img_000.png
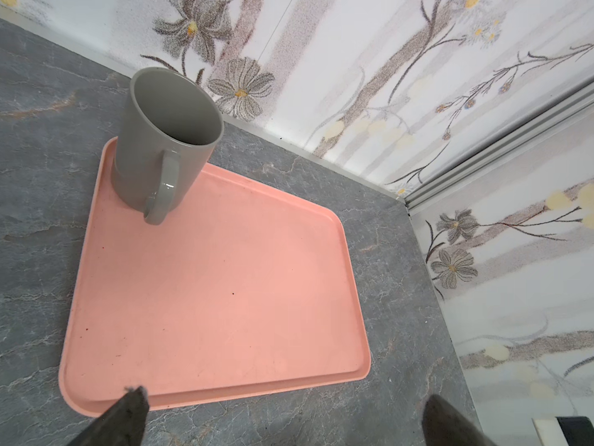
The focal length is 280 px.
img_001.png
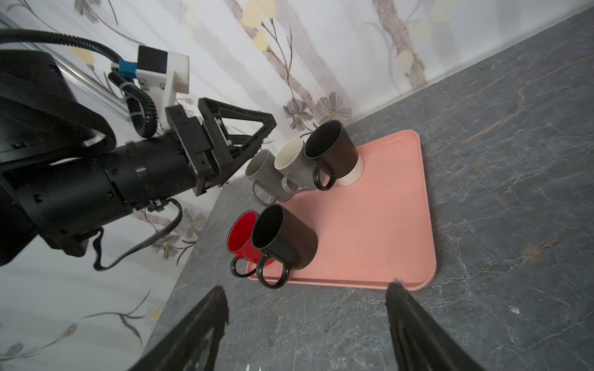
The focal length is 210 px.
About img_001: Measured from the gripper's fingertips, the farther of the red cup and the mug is the red cup.
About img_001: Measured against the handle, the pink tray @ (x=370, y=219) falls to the right in the image.
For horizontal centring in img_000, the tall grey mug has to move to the right.
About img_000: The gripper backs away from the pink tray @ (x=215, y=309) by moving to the right.
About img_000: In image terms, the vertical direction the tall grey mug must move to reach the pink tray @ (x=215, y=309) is down.
